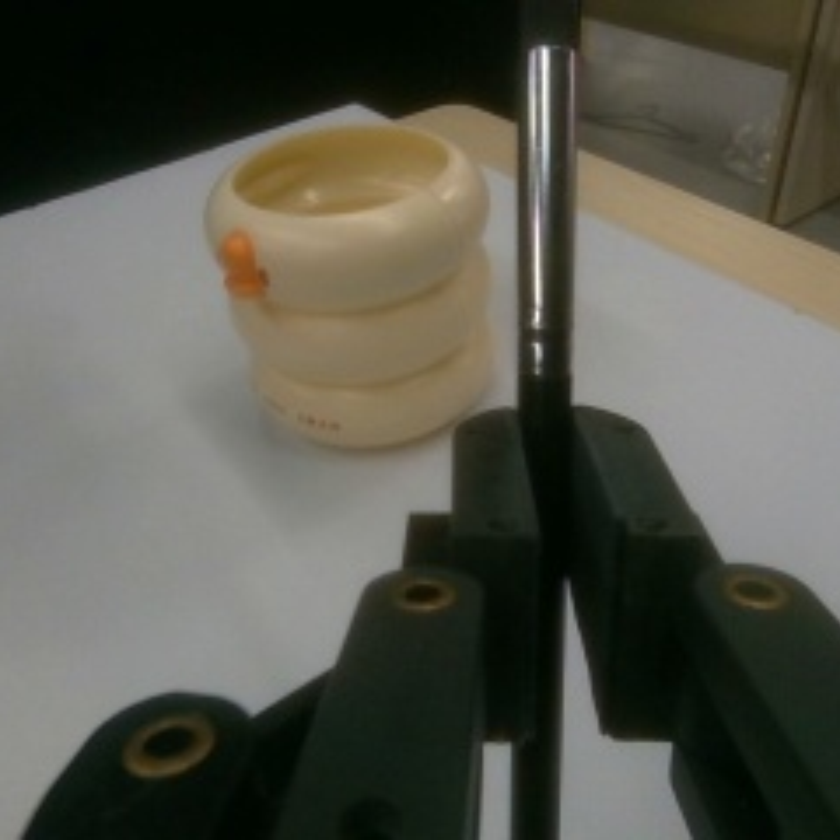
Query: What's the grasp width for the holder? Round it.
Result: Roughly 4 inches.
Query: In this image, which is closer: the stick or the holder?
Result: The stick is the nearer one.
